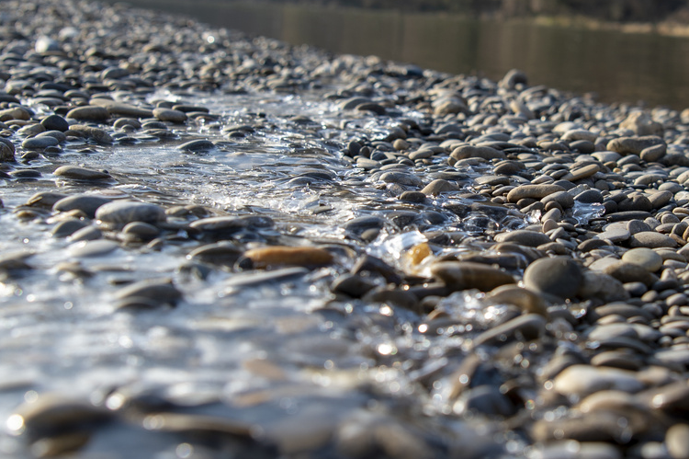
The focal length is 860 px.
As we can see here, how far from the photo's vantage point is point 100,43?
12864 millimetres

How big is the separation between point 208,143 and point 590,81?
11973 millimetres

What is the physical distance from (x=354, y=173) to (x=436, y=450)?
11.0 ft

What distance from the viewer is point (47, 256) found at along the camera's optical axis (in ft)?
12.5

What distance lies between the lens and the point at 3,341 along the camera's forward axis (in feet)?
9.85

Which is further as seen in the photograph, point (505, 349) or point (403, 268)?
point (403, 268)

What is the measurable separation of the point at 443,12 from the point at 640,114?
40.6 m

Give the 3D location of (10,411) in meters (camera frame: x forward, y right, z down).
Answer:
(2.55, -0.88, 0.49)

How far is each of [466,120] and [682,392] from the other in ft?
18.1

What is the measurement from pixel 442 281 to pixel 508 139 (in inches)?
126

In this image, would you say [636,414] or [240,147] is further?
[240,147]

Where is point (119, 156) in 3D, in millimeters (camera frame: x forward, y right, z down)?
(5876, -1409, -474)

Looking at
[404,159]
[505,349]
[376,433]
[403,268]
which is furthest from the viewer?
[404,159]

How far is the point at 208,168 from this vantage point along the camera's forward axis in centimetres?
566

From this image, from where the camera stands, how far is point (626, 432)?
2.36 metres

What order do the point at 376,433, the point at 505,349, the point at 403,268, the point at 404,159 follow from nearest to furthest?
the point at 376,433 → the point at 505,349 → the point at 403,268 → the point at 404,159

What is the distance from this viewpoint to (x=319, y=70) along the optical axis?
39.2ft

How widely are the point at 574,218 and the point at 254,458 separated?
2.70m

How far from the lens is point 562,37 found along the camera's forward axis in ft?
107

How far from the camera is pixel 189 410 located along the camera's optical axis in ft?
8.31

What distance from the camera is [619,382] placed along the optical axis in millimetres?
2587

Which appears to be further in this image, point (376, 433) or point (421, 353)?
point (421, 353)

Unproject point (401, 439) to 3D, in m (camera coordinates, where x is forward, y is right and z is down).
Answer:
(2.33, 0.16, 0.56)
